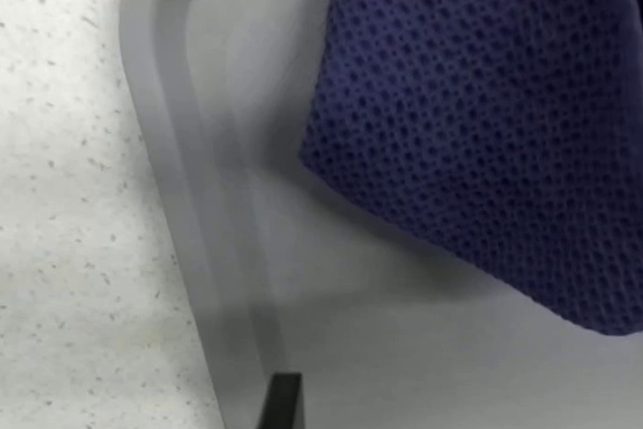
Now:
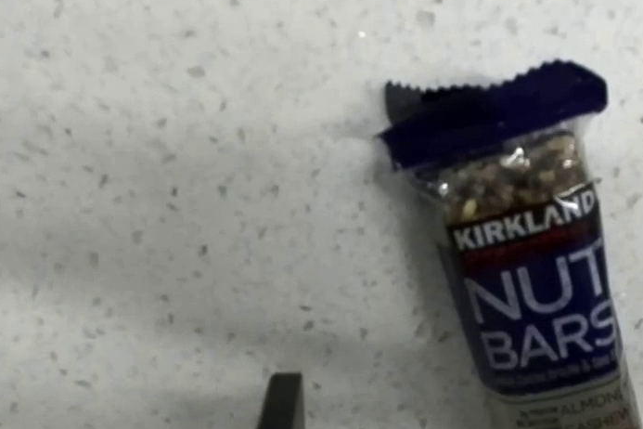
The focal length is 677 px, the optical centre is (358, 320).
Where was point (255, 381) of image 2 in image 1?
out of view
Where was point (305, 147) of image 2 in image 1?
out of view
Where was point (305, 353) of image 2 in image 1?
out of view
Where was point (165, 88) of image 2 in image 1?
out of view
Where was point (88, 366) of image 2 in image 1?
out of view
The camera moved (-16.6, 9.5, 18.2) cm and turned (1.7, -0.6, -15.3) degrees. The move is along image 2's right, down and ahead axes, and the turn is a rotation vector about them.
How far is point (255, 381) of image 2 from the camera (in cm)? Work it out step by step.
Match in image 1: out of view, so can't triangulate
Depth by eye ≈ 18.1 cm
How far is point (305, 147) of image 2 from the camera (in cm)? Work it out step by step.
Match in image 1: out of view, so can't triangulate
Depth by eye ≈ 15.3 cm
